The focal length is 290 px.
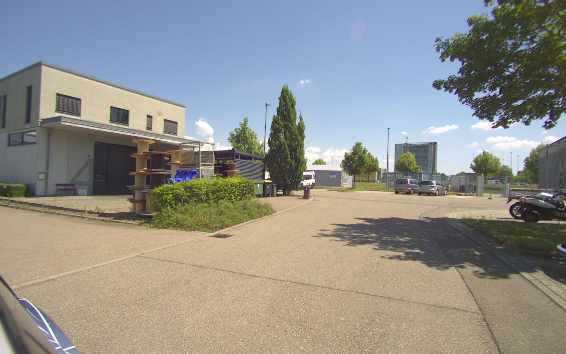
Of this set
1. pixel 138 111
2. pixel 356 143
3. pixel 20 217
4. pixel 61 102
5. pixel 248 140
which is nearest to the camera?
pixel 20 217

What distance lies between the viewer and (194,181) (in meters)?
10.5

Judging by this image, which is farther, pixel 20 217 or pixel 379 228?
pixel 20 217

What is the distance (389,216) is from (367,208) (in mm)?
3577

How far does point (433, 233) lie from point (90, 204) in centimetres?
1673

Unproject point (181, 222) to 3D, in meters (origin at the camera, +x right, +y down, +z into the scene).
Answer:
(-2.87, 1.33, 8.70)

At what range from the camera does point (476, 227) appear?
28.4ft

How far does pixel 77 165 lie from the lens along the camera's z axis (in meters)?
22.4

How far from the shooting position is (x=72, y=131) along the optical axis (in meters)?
21.4

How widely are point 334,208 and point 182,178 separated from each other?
7.63 m

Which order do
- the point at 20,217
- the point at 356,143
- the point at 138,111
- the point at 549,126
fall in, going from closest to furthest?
1. the point at 549,126
2. the point at 20,217
3. the point at 138,111
4. the point at 356,143

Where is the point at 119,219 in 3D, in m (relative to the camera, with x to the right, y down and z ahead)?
(-5.74, 1.54, 10.60)

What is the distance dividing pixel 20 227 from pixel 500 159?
8924 centimetres

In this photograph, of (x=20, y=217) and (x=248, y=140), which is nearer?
(x=20, y=217)

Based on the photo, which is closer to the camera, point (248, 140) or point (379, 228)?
point (379, 228)

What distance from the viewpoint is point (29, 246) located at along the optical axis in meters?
6.41

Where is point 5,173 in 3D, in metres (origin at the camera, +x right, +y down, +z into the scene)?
(-21.49, -0.20, 23.15)

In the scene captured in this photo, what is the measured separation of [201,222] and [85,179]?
18977mm

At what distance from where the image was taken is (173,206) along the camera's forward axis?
31.3 feet

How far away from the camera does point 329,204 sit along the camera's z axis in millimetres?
17737

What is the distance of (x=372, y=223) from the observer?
10.2 metres

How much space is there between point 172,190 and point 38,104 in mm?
17748

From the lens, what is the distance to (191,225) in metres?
8.45
